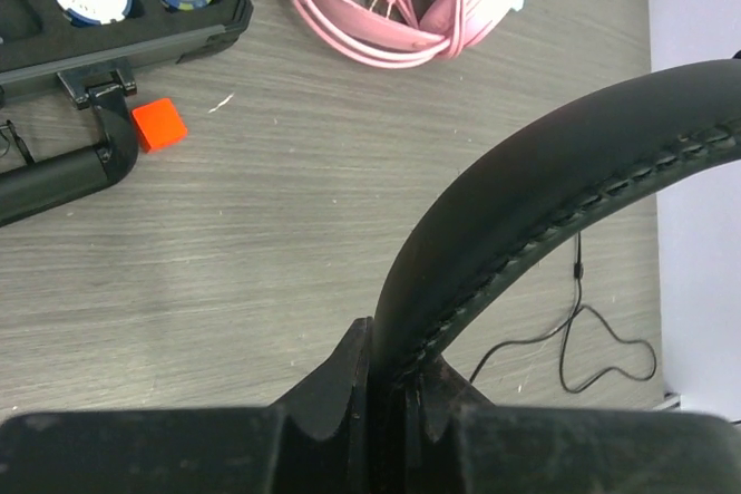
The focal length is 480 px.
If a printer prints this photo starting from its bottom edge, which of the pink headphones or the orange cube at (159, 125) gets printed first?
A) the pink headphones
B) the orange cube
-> B) the orange cube
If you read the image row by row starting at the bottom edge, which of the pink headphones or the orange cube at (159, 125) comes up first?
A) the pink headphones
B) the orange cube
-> B) the orange cube
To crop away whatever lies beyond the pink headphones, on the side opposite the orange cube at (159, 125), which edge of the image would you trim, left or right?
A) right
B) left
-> A) right
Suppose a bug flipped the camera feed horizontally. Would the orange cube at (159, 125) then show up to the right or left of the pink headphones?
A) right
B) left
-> A) right
